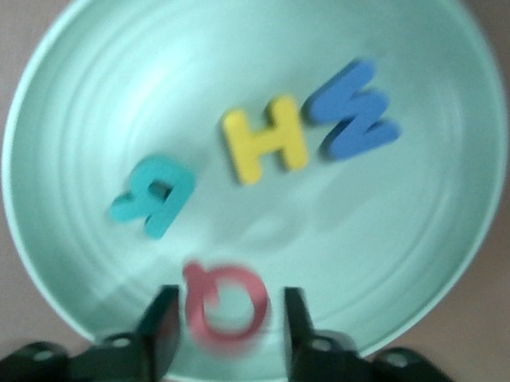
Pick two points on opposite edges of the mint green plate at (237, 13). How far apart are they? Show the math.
Actual size: about 19.2 cm
Opposite edges: (11, 228), (497, 71)
Apparent size = sqrt((497 - 11)^2 + (228 - 71)^2) = 511 px
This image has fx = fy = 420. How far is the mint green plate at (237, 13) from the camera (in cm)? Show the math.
Distance from the camera = focal length * actual size / apparent size = 420 * 19.2 / 511 = 15.8 cm
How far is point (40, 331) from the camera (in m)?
0.21
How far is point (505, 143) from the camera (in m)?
0.17
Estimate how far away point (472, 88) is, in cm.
16.8
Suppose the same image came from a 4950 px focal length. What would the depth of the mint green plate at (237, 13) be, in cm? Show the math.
Distance from the camera = focal length * actual size / apparent size = 4950 * 19.2 / 511 = 186.0 cm
